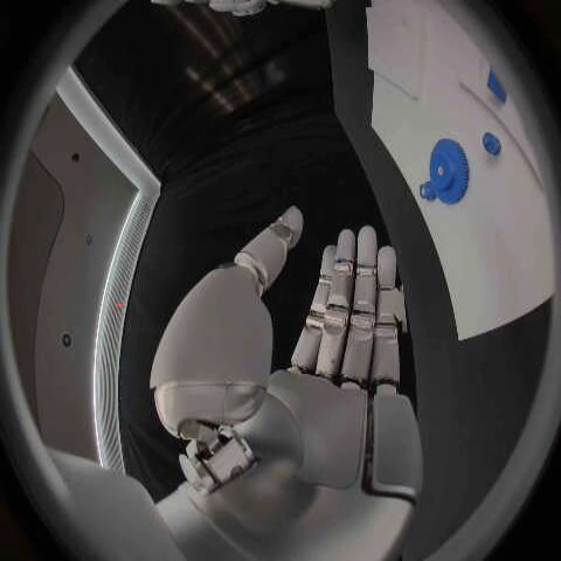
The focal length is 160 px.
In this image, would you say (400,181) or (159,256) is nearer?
(400,181)

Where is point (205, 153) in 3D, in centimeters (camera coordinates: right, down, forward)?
(-70.5, -92.6, 117.7)

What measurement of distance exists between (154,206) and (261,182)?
4.015 ft

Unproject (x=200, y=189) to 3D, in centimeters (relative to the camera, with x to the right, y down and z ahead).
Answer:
(-61.4, -54.4, 102.8)

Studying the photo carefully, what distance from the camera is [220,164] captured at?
104.3cm

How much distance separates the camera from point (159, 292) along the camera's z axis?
888 mm

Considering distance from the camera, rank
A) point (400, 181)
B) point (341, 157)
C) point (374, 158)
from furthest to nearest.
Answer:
point (341, 157) > point (374, 158) > point (400, 181)

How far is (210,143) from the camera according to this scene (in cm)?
112.7

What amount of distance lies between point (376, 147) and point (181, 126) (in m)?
1.484

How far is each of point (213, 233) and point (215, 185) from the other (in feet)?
1.124

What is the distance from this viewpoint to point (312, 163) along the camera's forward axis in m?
0.800

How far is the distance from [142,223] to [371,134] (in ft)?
5.769

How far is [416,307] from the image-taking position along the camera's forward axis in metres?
0.245

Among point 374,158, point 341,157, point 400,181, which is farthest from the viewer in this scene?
point 341,157

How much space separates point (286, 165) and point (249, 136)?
500 mm

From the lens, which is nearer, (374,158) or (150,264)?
(374,158)

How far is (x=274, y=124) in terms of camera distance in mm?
1001

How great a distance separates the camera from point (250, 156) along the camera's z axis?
96.2 cm

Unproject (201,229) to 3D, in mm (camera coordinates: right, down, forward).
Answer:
(-502, -255, 897)

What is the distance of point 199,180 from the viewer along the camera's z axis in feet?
3.512

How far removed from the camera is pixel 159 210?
1177 mm

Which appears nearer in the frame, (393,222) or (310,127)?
(393,222)

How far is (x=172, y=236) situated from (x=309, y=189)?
0.972 m
